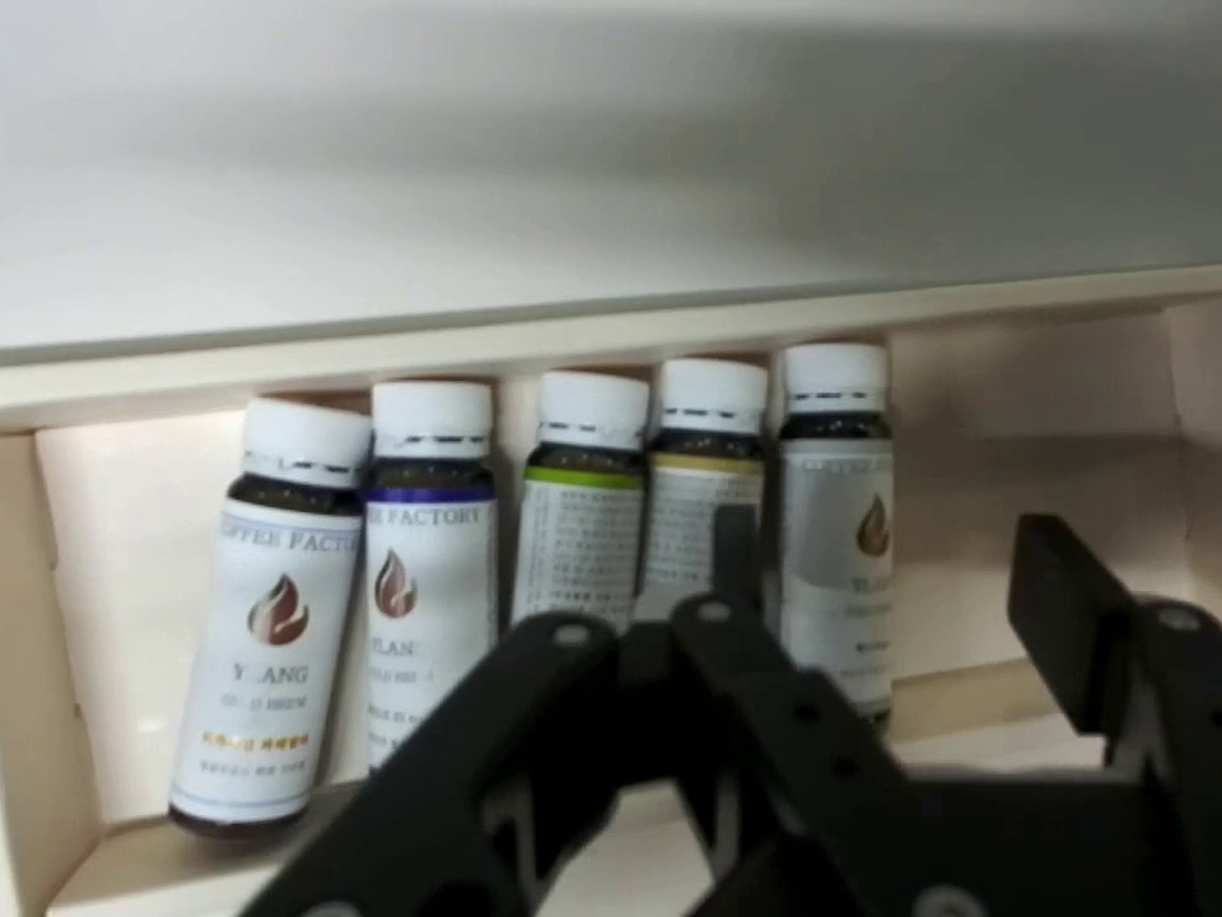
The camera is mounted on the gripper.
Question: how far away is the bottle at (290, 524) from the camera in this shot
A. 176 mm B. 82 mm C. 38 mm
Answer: A

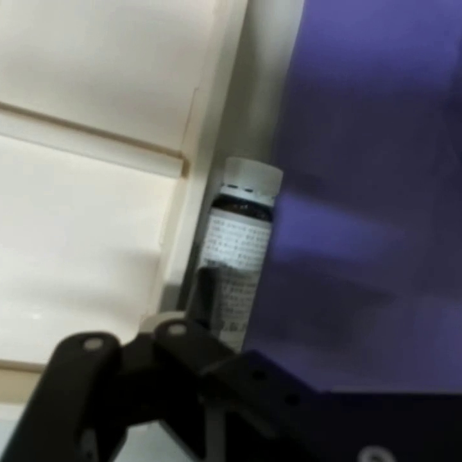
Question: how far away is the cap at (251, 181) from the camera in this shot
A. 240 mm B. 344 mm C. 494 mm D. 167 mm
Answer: D

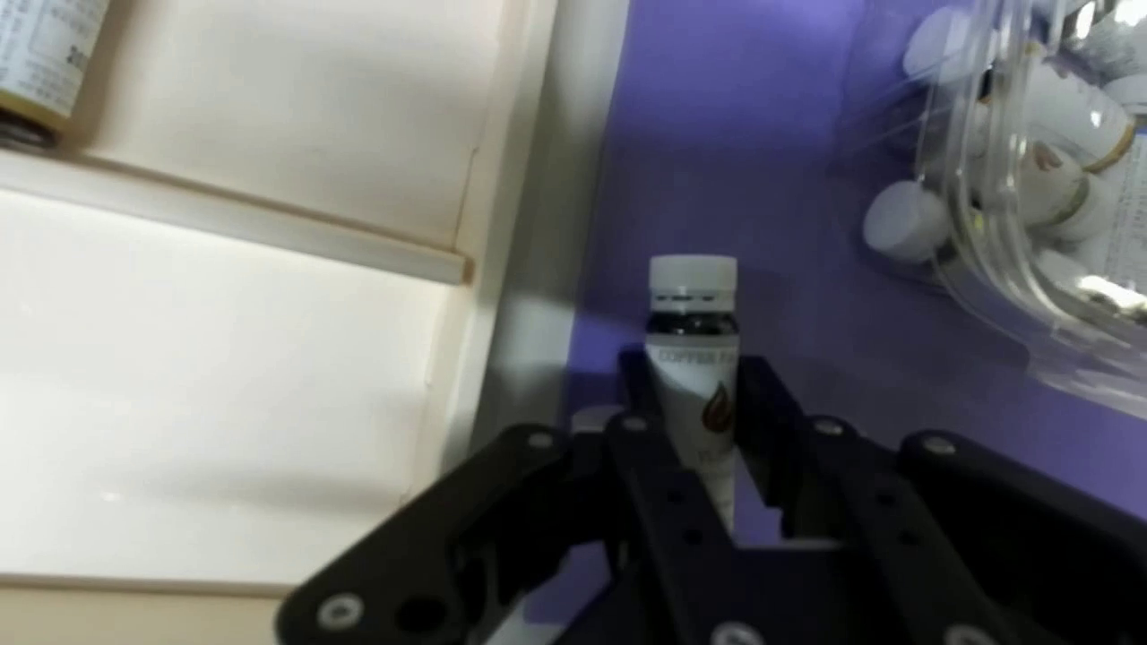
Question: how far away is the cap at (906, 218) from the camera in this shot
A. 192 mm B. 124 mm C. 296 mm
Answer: A

